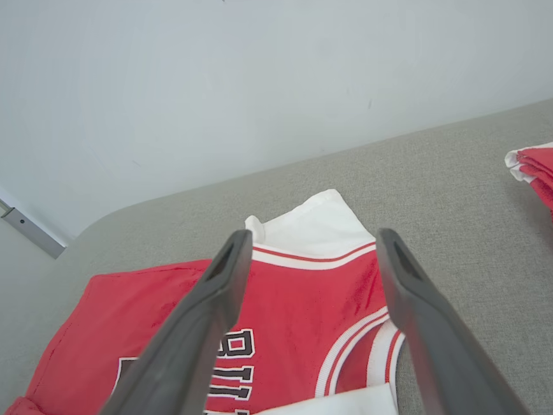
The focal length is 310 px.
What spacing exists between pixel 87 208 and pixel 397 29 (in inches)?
36.28

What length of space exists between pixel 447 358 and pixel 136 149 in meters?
0.81

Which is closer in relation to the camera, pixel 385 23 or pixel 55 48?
pixel 385 23

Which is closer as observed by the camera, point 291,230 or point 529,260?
point 529,260

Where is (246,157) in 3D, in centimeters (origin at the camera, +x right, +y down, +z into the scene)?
(-6.5, -10.9, 71.4)

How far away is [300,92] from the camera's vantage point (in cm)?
58.3

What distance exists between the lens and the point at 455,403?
56 millimetres

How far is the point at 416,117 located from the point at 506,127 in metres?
0.22

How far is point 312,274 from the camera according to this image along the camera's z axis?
28.4 centimetres

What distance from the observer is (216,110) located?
65.2cm

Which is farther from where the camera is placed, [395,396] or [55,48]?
[55,48]

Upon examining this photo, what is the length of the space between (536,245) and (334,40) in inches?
17.11

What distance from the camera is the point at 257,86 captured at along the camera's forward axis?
59.6 cm

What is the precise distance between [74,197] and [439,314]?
42.02 inches

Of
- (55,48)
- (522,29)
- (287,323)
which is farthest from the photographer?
(55,48)

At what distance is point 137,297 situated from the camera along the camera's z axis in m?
0.39

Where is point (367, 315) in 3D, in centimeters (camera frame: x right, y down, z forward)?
(7.0, 8.3, 23.5)

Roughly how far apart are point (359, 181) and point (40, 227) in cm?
105.5

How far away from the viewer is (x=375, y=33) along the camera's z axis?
1.593 ft

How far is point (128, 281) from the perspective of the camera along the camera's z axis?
0.42m

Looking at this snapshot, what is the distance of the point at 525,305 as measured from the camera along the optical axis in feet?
0.64

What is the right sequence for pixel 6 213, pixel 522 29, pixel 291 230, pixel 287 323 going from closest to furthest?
pixel 287 323 → pixel 291 230 → pixel 522 29 → pixel 6 213

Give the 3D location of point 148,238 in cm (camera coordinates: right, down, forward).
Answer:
(-18.9, 4.7, 50.0)
